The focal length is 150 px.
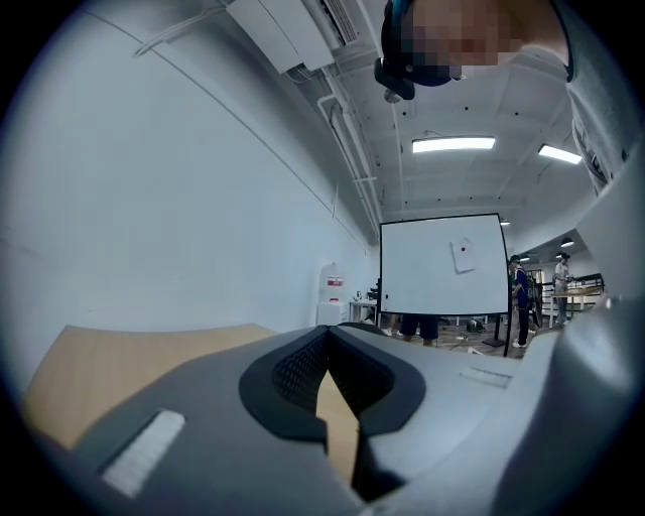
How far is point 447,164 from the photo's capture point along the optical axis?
2.31m

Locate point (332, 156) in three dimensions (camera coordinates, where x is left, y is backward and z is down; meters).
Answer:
(-0.127, -2.109, -1.545)

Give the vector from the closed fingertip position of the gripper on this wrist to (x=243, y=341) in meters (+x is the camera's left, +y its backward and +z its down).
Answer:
(0.379, -0.491, 0.340)

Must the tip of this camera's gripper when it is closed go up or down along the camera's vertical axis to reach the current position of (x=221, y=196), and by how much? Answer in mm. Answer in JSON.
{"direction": "up", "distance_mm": 388}

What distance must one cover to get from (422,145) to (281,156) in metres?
1.59

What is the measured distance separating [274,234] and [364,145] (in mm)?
1861

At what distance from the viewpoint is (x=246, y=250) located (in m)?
0.89

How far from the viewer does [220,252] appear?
73.3cm

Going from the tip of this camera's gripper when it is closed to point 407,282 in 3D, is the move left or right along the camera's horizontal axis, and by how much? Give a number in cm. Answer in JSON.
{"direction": "right", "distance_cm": 69.8}

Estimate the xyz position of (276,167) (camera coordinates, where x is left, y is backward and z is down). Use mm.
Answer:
(382, -1102, -718)

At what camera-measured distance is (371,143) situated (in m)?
2.26

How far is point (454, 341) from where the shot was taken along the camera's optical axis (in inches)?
83.76

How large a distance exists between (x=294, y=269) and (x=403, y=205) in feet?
12.52

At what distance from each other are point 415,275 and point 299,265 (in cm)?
102.0

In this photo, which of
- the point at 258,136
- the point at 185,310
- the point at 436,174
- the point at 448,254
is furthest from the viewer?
the point at 436,174

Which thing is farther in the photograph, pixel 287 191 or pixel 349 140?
pixel 349 140

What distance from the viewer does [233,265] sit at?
2.641ft

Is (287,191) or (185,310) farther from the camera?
(287,191)

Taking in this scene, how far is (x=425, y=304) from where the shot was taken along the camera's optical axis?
41.89 inches

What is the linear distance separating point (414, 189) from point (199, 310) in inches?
172.48

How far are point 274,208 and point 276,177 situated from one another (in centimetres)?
26.1

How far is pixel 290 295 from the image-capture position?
4.165 feet

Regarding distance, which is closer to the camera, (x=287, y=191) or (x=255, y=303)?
(x=255, y=303)

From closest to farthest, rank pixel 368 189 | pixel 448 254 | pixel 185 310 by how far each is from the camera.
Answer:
pixel 185 310, pixel 448 254, pixel 368 189

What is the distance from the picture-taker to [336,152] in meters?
2.22

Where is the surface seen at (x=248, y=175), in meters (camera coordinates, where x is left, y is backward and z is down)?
(0.495, -0.873, -0.530)

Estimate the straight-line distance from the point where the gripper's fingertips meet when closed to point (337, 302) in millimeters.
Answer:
1615
